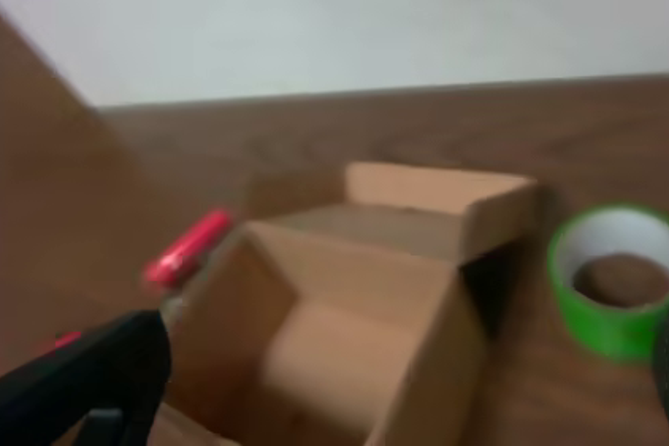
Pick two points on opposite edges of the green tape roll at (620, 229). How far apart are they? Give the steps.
Real size ≈ 9.9 cm
Opposite edges: (572, 334), (664, 215)
Size in the image = √((664 − 572)² + (334 − 215)²) = 150 px
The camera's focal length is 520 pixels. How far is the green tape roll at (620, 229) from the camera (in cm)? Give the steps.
Distance = focal length × real size / size in the image = 520 × 9.9 / 150 = 34.3 cm
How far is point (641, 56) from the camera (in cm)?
50.6
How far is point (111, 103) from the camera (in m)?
0.985
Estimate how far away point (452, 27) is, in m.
0.566
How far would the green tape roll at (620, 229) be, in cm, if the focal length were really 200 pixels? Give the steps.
Distance = focal length × real size / size in the image = 200 × 9.9 / 150 = 13.2 cm
